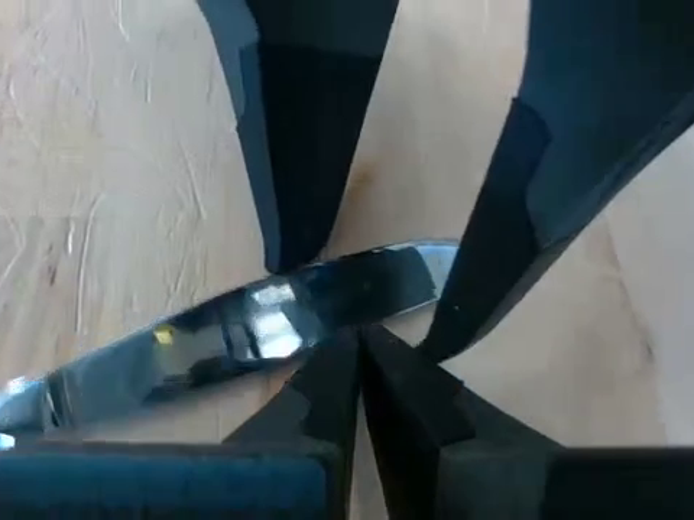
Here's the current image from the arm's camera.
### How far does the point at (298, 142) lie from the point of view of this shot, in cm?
Roughly 8.5 cm from the viewpoint.

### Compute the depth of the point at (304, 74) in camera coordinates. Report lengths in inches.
About 3.1 in.

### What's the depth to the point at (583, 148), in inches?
I'd say 2.1 in.

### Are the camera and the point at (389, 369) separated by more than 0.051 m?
yep

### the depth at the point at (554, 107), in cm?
About 5.3 cm from the camera.

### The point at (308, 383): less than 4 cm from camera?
nope

